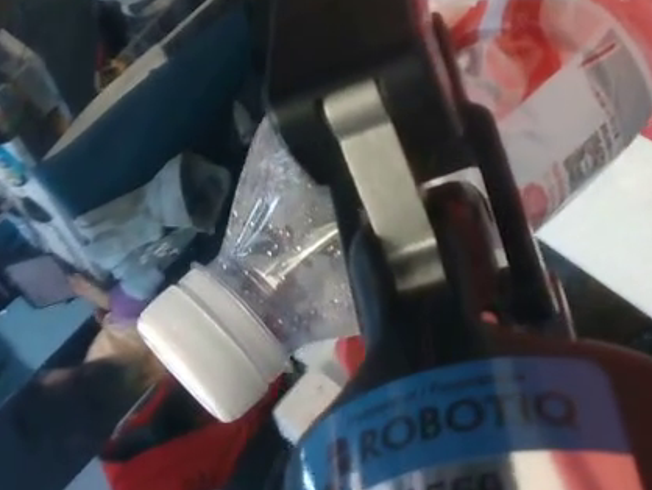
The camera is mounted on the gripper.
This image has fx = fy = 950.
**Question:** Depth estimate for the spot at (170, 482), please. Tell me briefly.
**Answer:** The spot at (170, 482) lies at roughly 2497 millimetres from the camera.

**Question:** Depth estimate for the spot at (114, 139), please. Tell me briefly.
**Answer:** The spot at (114, 139) lies at roughly 1925 millimetres from the camera.

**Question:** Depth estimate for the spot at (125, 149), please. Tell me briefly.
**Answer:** The spot at (125, 149) lies at roughly 1937 millimetres from the camera.

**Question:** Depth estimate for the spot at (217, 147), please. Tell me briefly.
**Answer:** The spot at (217, 147) lies at roughly 2097 millimetres from the camera.

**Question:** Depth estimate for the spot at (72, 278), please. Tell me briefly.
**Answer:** The spot at (72, 278) lies at roughly 2925 millimetres from the camera.

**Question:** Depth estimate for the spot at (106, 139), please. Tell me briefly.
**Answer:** The spot at (106, 139) lies at roughly 1920 millimetres from the camera.

